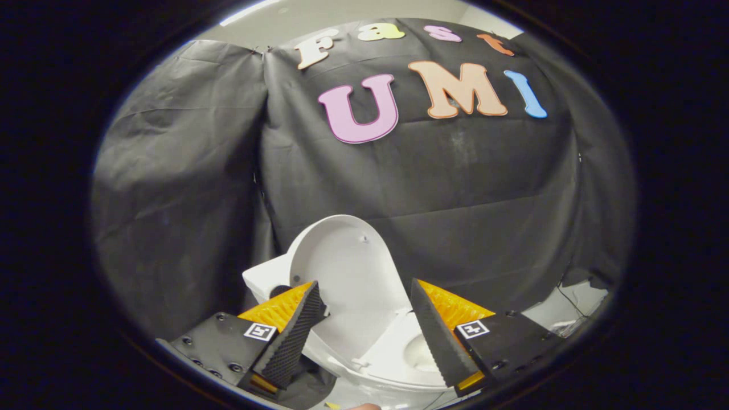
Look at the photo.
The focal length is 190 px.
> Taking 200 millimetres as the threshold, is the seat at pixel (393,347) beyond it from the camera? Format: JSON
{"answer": true}
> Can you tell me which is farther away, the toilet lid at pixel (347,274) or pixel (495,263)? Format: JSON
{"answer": "pixel (495,263)"}
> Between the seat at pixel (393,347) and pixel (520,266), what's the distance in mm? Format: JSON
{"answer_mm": 656}
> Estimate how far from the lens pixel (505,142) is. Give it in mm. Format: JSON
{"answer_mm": 519}
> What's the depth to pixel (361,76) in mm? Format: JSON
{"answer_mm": 549}
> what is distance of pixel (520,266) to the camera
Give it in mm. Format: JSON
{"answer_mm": 582}
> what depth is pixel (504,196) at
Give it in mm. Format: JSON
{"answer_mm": 576}
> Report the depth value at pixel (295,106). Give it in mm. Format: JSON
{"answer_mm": 642}
